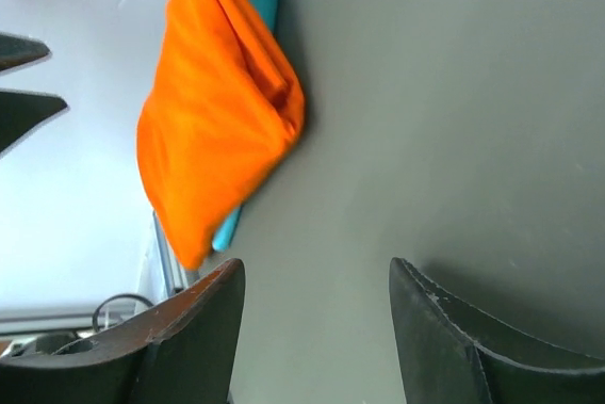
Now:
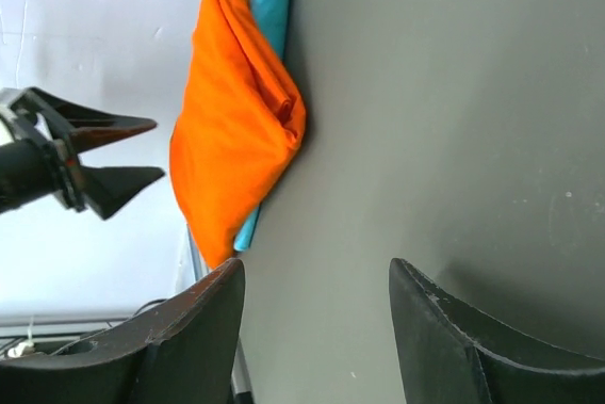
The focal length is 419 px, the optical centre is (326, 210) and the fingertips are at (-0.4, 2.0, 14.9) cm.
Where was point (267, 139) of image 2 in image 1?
[259, 128]
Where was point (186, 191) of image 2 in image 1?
[158, 183]
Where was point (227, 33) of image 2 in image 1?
[212, 3]
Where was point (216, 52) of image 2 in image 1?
[198, 25]
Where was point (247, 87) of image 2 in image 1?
[236, 68]
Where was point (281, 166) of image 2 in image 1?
[274, 159]
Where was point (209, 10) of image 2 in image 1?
out of view
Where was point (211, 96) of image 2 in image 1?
[190, 76]
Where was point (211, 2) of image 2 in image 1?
out of view
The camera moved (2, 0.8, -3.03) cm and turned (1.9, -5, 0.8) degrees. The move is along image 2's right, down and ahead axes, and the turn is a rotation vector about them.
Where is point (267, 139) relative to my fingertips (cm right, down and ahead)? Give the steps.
Match in image 1: (259, 128)
Lens distortion: small
Corrected for the turn = (259, 128) rotated by (-1.9, 5, -0.8) degrees = (295, 144)
Disparity in x = 295 − 267 = 28 px
Pixels from centre = 295 − 326 = -31 px
Depth = (focal length × move right − pixels from centre × move ahead) ÷ disparity = (419 × 2 − (-31) × (-3.03)) ÷ 28 = (838 − 93.93) ÷ 28 = 744.07 ÷ 28 = 26.6 cm
Right of the camera = (x − centre x) × depth ÷ focal length = (267 − 326) × 26.6 ÷ 419 = -3.7 cm
Down from the camera = (y − centre y) × depth ÷ focal length = (139 − 210) × 26.6 ÷ 419 = -4.5 cm
From the fingertips = (right, down, depth) − fingertips = (-3.7, -4.5, 26.6) − (-0.4, 2.0, 14.9) = (-3.3, -6.5, 11.7) cm
Is that point where the fingertips would close? no
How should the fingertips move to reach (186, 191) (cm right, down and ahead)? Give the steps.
Match in image 1: (158, 183)
Lens distortion: small, but the shift is too small to rely on once the turn is undone
Depth by eye ≈ 38.4 cm
Right of the camera = (x − centre x) × depth ÷ focal length = (186 − 326) × 38.4 ÷ 419 = -12.8 cm
Down from the camera = (y − centre y) × depth ÷ focal length = (191 − 210) × 38.4 ÷ 419 = -1.7 cm
From the fingertips = (right, down, depth) − fingertips = (-12.8, -1.7, 38.4) − (-0.4, 2.0, 14.9) = (-12.4, -3.7, 23.5) cm
Is that point where the fingertips would close? no
